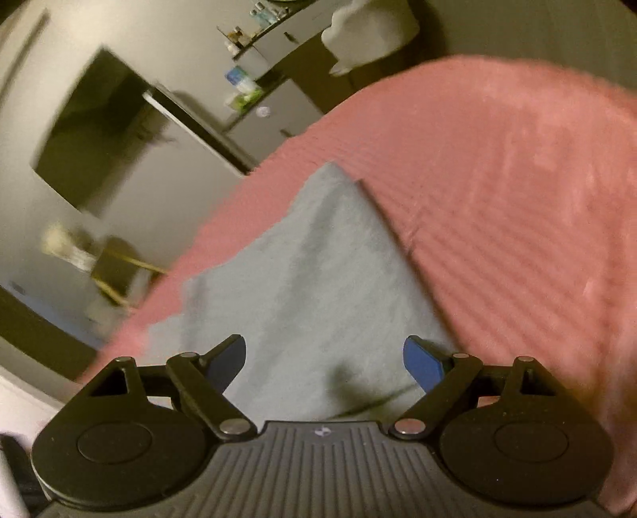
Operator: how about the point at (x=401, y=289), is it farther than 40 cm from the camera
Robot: no
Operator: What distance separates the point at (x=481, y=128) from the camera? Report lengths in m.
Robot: 0.241 m
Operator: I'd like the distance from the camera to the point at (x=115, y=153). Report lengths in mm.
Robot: 1384 mm
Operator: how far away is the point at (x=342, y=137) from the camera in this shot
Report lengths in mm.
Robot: 401 mm
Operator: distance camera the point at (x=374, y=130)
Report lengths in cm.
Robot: 36.0 cm
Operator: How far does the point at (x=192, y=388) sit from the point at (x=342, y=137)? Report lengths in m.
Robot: 0.406 m
